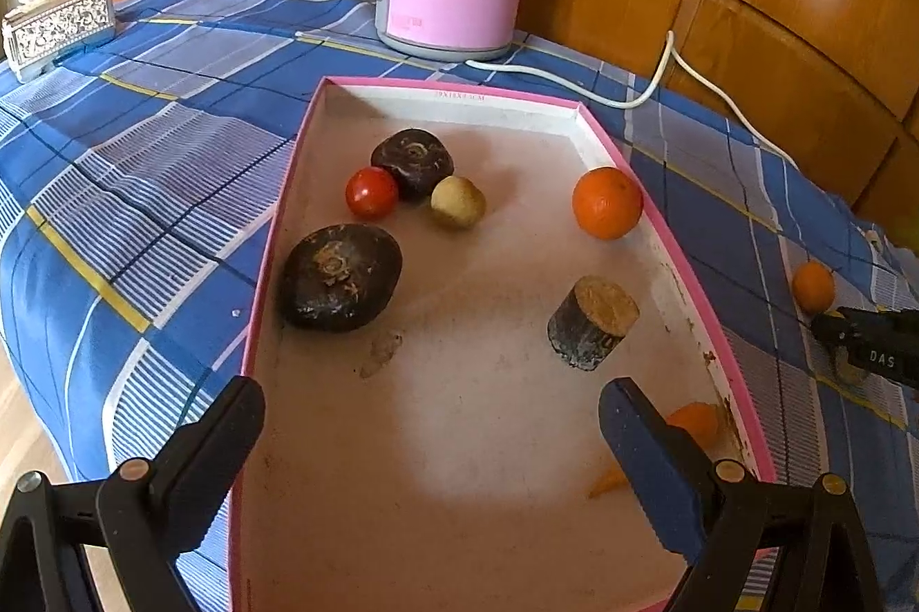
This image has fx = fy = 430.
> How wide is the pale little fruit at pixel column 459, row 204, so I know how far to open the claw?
2.7 cm
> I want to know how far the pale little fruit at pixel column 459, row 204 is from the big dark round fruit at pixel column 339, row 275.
7.3 cm
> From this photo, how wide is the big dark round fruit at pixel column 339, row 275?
4.5 cm
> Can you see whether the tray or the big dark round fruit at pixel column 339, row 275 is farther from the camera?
the big dark round fruit
